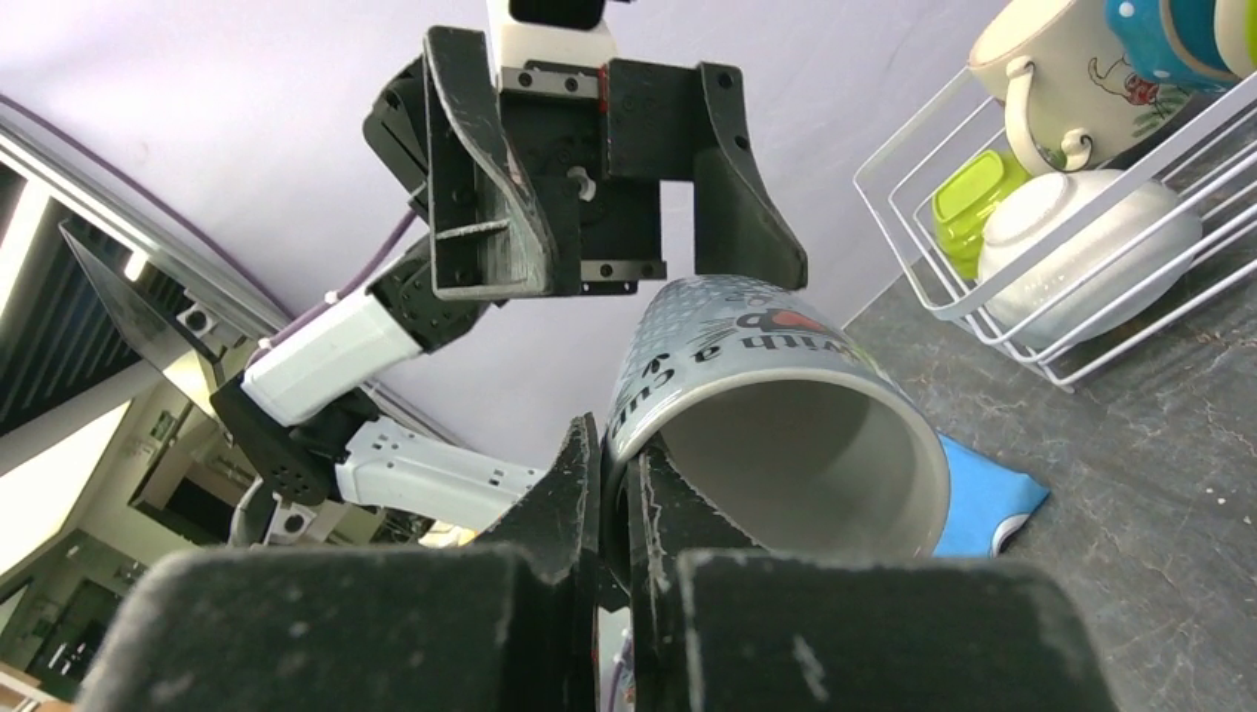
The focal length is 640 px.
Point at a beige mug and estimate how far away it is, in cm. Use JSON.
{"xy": [1050, 66], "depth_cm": 42.6}
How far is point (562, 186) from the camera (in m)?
0.268
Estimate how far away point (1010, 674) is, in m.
0.030
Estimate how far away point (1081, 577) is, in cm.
31.4
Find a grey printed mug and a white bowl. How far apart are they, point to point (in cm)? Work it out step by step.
Grey printed mug: pixel (801, 441), depth ~ 16.2 cm
White bowl: pixel (1050, 199), depth ~ 36.8 cm
Offset in the image plane ~ 23.1 cm
Depth offset = 36.8 - 16.2 = 20.6 cm
Distance = sqrt(offset in the image plane**2 + depth offset**2) = sqrt(23.1**2 + 20.6**2) = 31.0 cm
